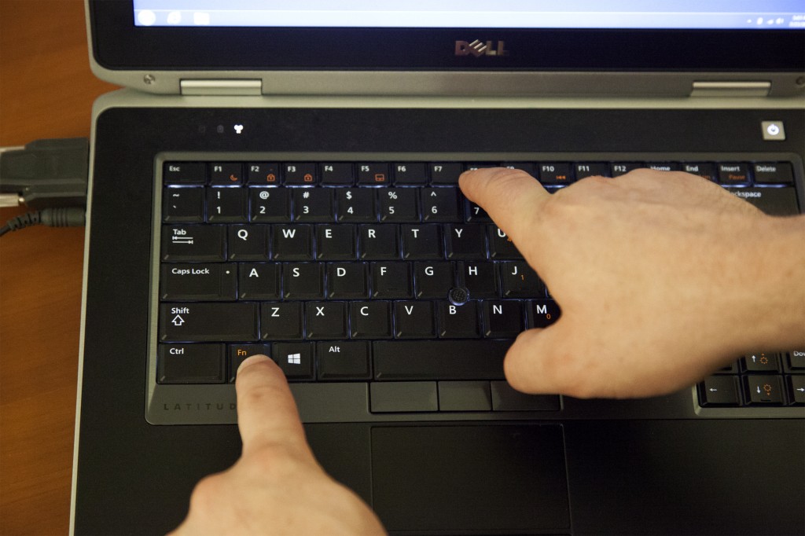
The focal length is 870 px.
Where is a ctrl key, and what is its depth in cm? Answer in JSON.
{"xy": [190, 364], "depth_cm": 36.3}
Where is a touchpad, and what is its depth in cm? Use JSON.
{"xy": [470, 478], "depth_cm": 35.9}
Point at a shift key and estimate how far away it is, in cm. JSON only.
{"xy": [208, 322], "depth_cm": 36.8}
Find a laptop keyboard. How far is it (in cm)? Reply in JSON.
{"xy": [384, 277], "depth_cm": 37.8}
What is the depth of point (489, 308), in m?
0.378
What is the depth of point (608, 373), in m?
0.331
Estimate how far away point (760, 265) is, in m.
0.334
